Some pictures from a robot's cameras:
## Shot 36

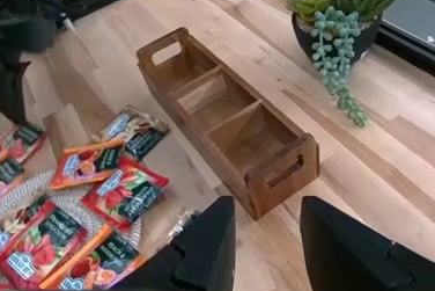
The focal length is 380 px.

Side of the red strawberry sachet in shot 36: left.
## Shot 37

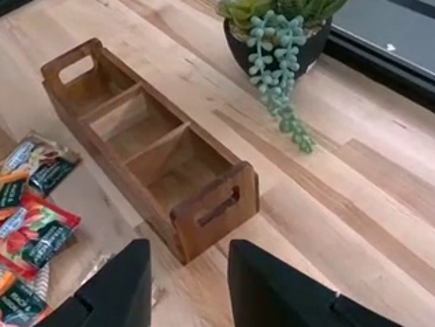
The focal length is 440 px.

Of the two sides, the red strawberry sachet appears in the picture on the left.
